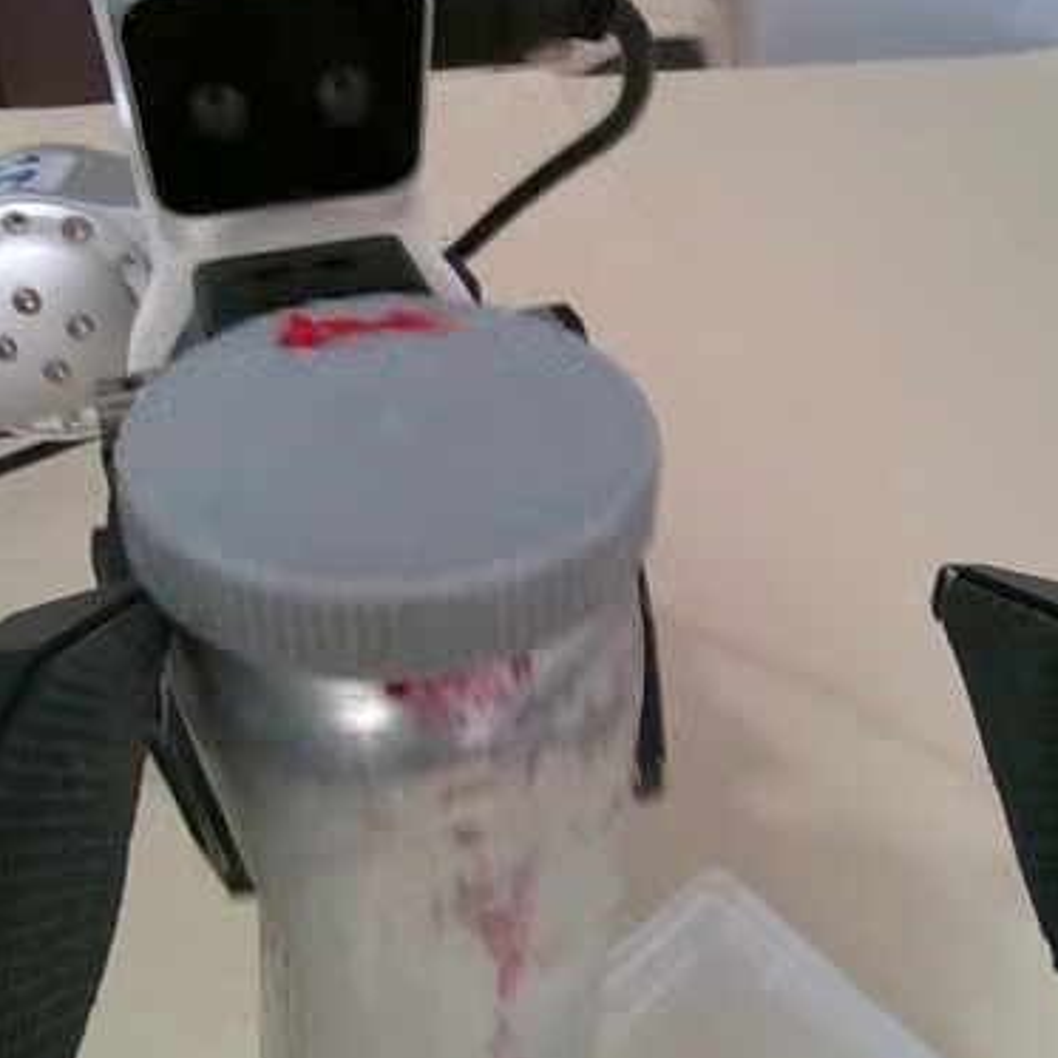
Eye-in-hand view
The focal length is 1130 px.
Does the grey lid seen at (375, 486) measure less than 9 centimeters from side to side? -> Yep
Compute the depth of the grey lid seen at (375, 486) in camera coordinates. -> Somewhere near 9.0 centimeters.
